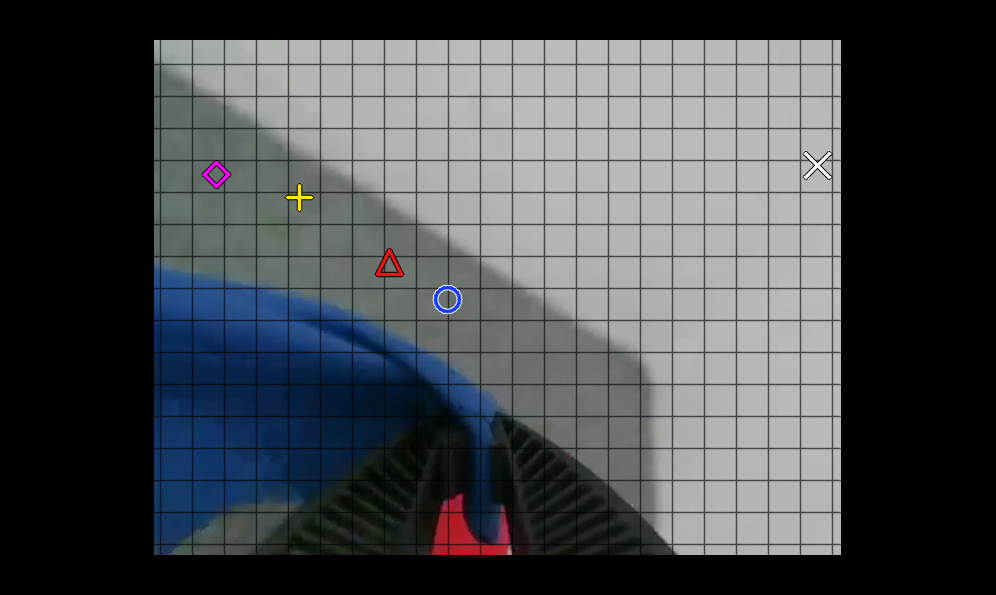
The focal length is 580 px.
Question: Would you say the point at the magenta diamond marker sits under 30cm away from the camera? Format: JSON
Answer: {"result": false}

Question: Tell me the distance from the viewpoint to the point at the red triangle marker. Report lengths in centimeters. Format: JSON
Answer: {"result_cm": 52.2}

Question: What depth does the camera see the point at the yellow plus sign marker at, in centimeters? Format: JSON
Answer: {"result_cm": 49.1}

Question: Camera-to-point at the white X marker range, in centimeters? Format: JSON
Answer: {"result_cm": 52.2}

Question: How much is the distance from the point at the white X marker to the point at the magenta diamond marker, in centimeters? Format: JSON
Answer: {"result_cm": 50.6}

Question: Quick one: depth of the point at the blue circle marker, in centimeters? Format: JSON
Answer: {"result_cm": 54.6}

